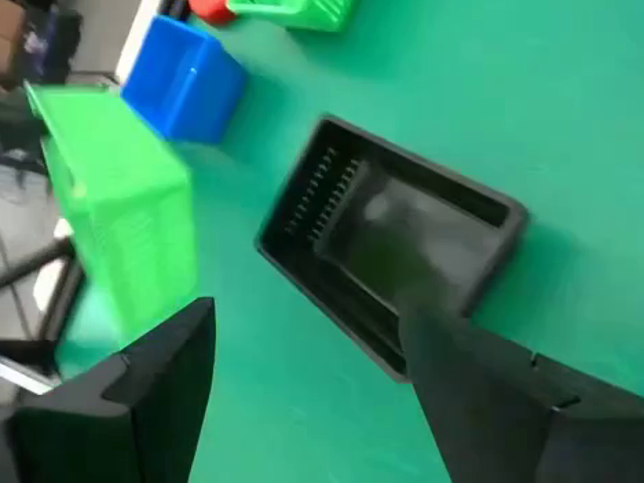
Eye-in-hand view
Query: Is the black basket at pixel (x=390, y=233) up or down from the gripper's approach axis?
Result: down
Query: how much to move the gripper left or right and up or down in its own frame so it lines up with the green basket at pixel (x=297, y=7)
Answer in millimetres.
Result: right: 16, up: 104
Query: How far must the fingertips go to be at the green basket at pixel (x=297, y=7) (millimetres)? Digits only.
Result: 324
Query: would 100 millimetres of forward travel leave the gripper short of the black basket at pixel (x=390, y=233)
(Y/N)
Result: Y
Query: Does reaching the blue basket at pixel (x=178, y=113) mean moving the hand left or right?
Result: left
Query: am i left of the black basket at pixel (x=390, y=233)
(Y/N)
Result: Y
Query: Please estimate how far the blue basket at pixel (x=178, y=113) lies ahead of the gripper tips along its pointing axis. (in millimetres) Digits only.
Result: 375
